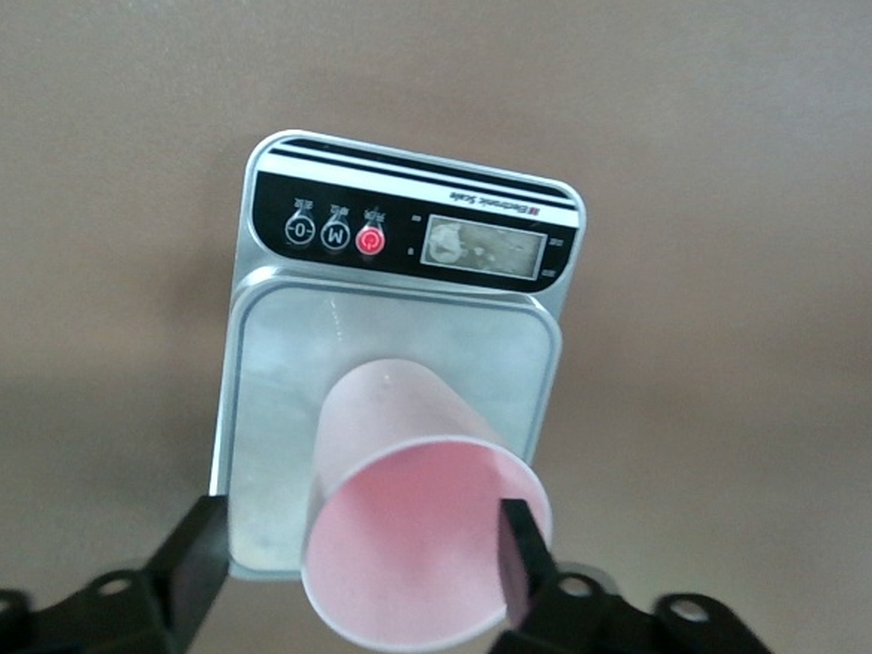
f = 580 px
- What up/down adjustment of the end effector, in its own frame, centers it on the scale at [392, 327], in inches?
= 1.8 up
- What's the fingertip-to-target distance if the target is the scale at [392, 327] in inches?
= 3.8
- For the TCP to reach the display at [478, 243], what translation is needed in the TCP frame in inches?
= 1.7 to the right / 3.2 up / 3.7 forward
